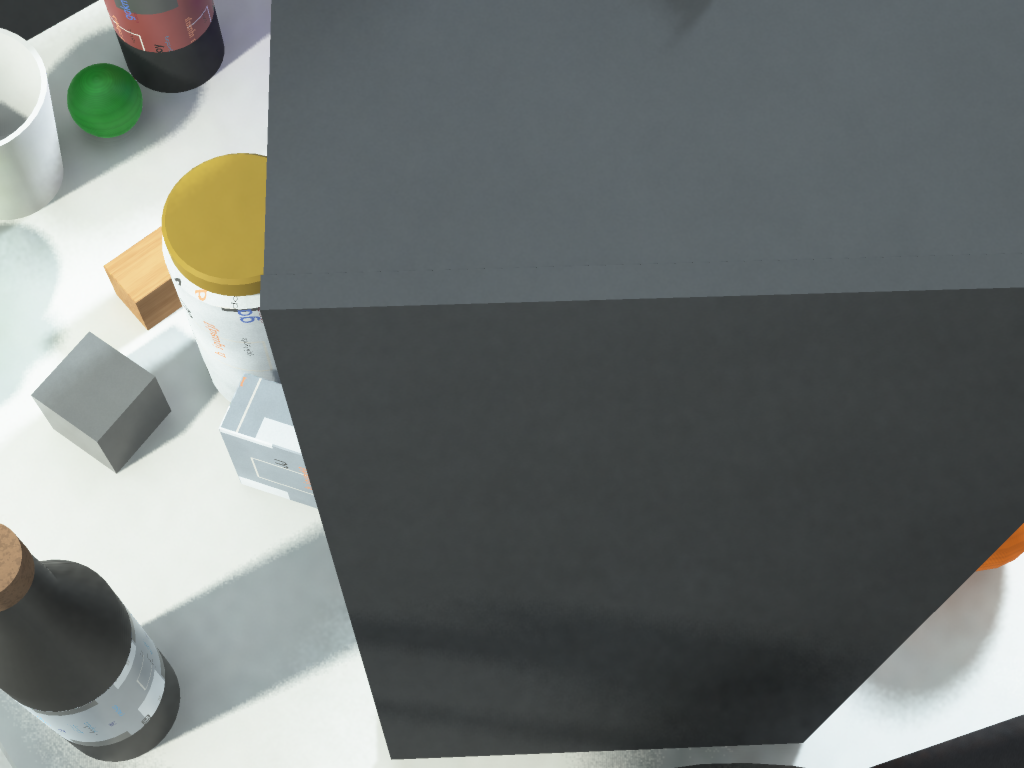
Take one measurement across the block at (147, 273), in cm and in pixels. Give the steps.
Actual span ~ 4.3 cm
Edge pixels: (130, 248), (174, 311)
Span in pixels = sqrt((174 - 130)**2 + (311 - 248)**2) = 77 px
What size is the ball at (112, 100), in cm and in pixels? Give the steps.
Actual span ~ 4.2 cm
Edge pixels: (67, 100), (142, 100)
Span in pixels = 142 - 67 = 75 px
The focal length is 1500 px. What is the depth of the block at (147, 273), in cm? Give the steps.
Depth = focal length * actual span / span in pixels = 1500 * 4.3 / 77 = 83.8 cm
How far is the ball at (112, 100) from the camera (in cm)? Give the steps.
Depth = focal length * actual span / span in pixels = 1500 * 4.2 / 75 = 84.0 cm
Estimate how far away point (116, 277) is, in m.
0.811
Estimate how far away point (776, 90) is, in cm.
32.4
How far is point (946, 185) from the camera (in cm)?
31.5
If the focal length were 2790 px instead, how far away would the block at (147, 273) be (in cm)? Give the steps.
Depth = focal length * actual span / span in pixels = 2790 * 4.3 / 77 = 155.8 cm
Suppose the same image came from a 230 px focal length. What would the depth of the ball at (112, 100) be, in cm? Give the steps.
Depth = focal length * actual span / span in pixels = 230 * 4.2 / 75 = 12.9 cm
